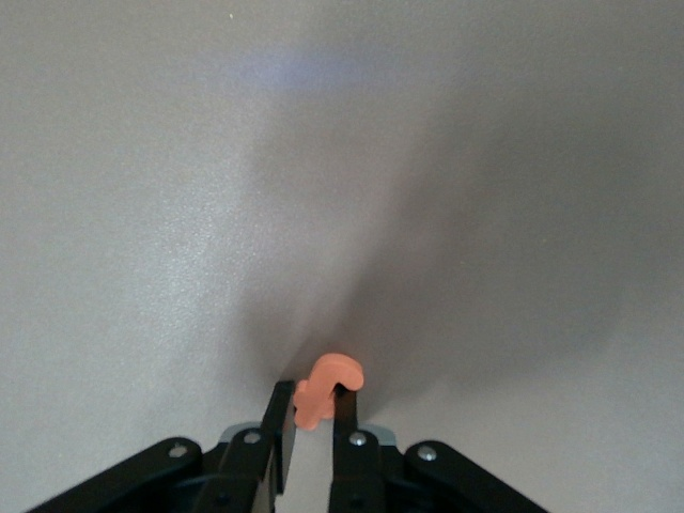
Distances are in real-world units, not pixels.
The distance of pixel (x=94, y=369) from pixel (x=576, y=364) is about 185 millimeters.
The actual distance between pixel (x=227, y=83) and pixel (x=424, y=301) is close to 102 millimeters.
In this image, the depth of pixel (x=227, y=83) is roughly 138 millimeters.
Pixel (x=620, y=460) is at a depth of 162 millimeters.
For pixel (x=94, y=369) versus pixel (x=332, y=487), closer to the camera is pixel (x=332, y=487).
